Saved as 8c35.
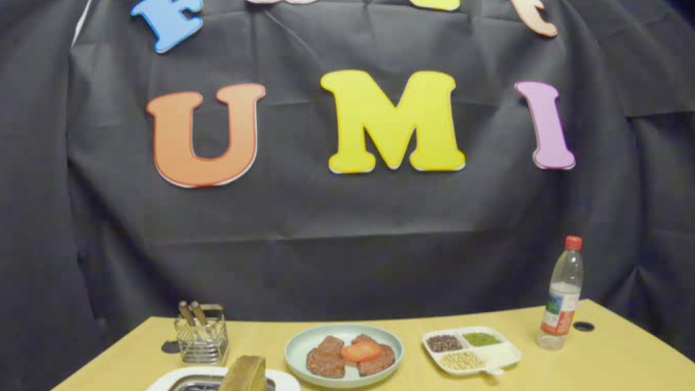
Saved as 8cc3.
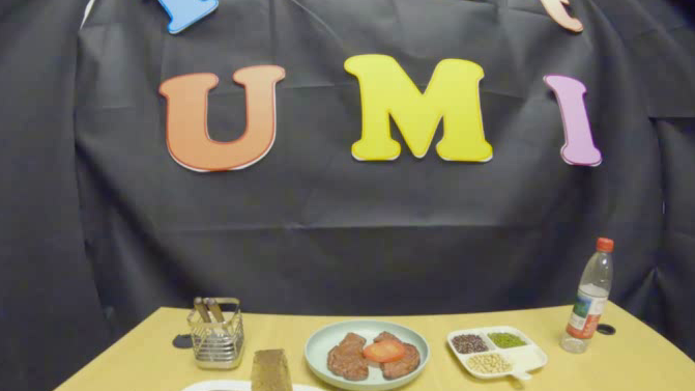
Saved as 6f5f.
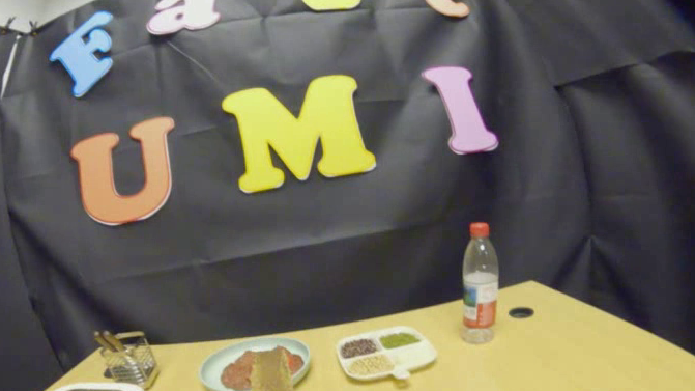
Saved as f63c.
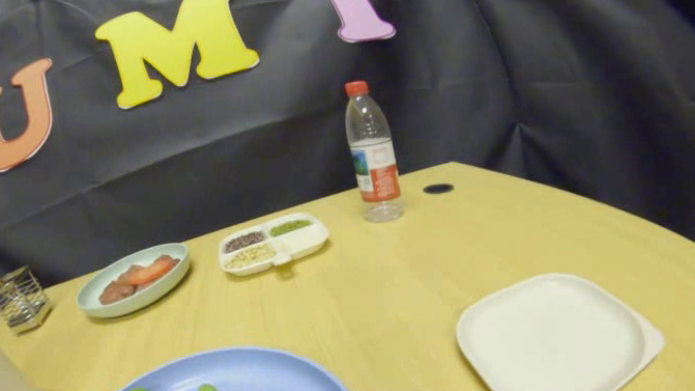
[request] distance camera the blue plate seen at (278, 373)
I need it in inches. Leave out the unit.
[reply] 8
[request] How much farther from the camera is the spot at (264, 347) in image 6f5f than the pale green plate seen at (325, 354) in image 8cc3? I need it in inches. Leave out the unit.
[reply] 3
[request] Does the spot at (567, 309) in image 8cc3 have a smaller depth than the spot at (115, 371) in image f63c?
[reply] no
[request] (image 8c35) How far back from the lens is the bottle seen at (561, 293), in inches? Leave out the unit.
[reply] 19
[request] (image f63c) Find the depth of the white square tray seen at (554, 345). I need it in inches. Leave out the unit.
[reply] 7
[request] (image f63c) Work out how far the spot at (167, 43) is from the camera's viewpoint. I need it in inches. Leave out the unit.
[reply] 26
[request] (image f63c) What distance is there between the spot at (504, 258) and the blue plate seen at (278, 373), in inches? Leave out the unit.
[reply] 11
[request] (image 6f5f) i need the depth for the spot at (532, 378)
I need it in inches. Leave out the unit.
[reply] 14
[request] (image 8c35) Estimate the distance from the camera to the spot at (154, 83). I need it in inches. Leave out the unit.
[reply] 32
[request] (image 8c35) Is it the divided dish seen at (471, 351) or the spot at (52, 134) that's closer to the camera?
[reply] divided dish seen at (471, 351)
